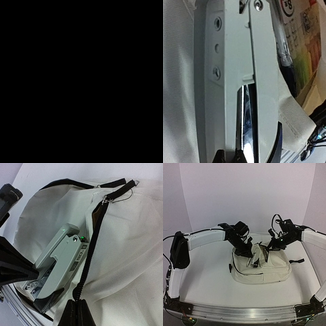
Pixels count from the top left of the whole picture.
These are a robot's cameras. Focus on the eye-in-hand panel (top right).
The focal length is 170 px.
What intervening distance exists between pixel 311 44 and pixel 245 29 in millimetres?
133

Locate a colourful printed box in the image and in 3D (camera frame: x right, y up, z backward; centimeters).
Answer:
(299, 29), at (5.8, 5.2, -16.0)

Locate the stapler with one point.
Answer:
(236, 78)

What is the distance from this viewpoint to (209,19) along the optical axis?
0.258ft

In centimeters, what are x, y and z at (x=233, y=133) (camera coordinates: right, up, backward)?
(-0.5, -2.8, -8.6)

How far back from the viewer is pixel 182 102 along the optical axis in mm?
121

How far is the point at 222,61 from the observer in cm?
7.8

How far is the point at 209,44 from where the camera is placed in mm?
82

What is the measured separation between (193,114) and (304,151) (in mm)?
458

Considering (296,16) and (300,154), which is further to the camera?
(300,154)

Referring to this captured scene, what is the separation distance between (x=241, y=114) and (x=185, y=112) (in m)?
0.056

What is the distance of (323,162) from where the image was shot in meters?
0.670

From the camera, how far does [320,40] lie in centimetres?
20.2

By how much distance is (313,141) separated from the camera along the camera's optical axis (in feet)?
1.594

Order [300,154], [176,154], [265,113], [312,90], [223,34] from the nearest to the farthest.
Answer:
1. [223,34]
2. [265,113]
3. [176,154]
4. [312,90]
5. [300,154]

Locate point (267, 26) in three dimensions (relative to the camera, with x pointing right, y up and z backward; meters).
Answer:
(0.013, 0.030, -0.087)

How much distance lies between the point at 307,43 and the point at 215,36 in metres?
0.133

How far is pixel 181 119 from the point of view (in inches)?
4.86

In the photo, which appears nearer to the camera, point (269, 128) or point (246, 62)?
point (246, 62)
